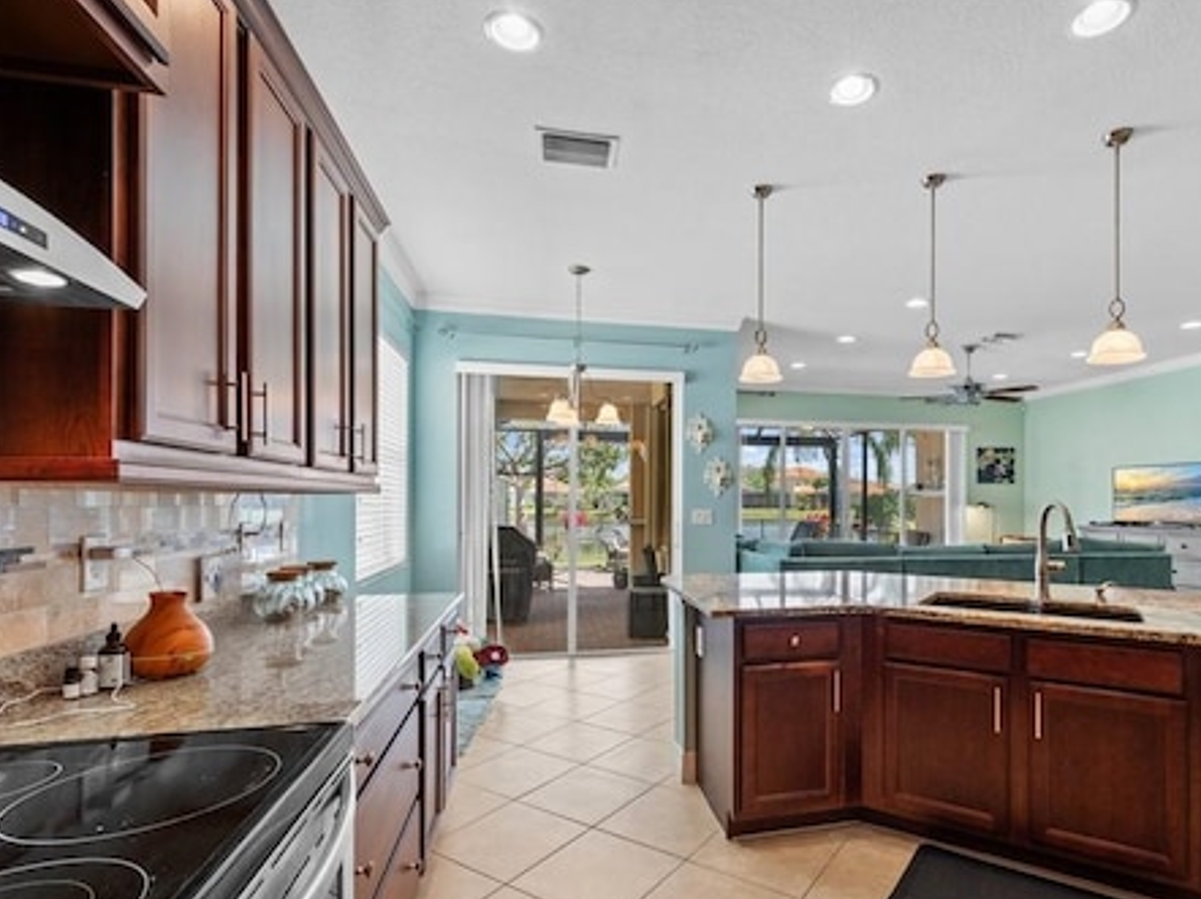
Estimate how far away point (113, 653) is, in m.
1.530
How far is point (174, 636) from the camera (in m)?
1.640
